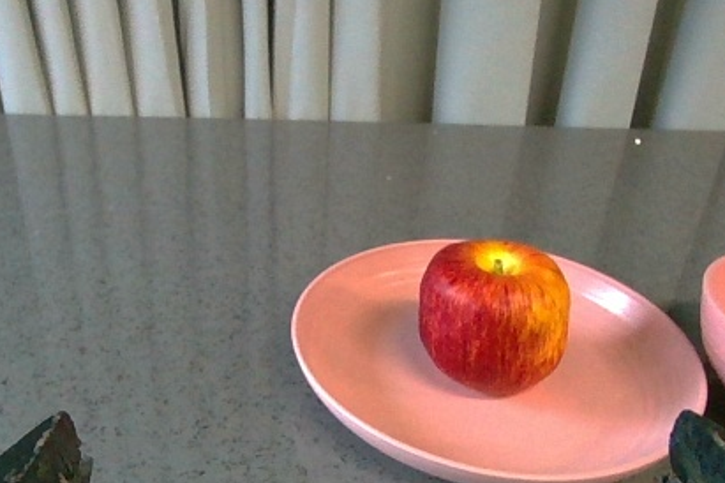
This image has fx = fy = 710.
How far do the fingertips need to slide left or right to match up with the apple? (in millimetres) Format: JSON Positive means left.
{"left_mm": -76}
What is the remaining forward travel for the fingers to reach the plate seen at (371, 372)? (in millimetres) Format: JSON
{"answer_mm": 202}
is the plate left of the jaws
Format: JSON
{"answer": false}
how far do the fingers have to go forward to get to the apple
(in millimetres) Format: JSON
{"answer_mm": 178}
